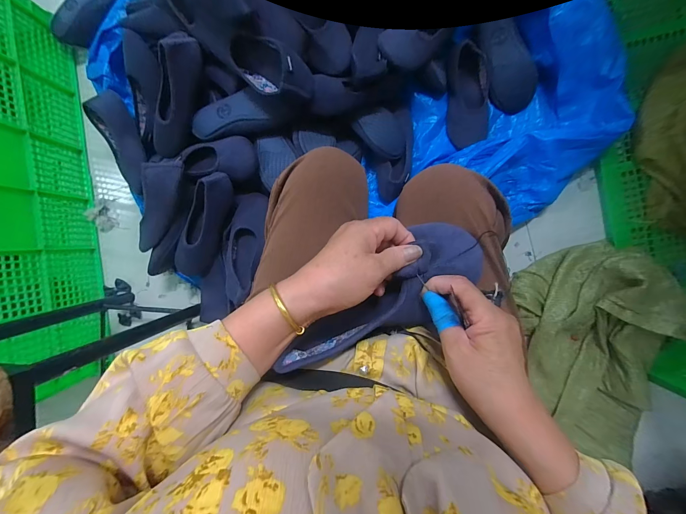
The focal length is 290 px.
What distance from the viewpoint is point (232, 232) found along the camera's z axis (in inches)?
27.66

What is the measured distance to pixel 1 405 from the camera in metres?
0.33

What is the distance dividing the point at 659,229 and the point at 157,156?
4.137 feet

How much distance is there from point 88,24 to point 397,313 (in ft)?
3.87

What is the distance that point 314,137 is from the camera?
69.9 centimetres

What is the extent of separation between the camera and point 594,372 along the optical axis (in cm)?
75.7

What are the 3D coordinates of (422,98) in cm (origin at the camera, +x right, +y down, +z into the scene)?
(20.2, -40.4, 75.0)

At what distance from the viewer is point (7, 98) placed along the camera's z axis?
68.8 centimetres

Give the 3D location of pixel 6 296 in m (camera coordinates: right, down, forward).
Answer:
(-0.740, 0.086, 0.647)

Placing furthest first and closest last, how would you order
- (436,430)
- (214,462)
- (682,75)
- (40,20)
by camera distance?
(40,20) > (682,75) > (436,430) > (214,462)

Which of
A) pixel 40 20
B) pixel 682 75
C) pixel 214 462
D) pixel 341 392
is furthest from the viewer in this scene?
pixel 40 20

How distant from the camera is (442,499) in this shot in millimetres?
150

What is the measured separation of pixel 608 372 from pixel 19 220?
146.5cm

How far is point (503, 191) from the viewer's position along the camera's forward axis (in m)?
0.74

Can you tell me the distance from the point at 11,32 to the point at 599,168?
1469 millimetres

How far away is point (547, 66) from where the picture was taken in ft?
2.28

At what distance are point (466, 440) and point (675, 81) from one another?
3.074ft

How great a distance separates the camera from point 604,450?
741 millimetres

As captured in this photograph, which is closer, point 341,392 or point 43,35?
point 341,392

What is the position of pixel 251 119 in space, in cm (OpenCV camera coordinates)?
(-20.4, -30.9, 65.9)

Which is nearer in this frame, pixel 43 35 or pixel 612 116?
pixel 612 116

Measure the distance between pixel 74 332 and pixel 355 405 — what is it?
3.042 ft
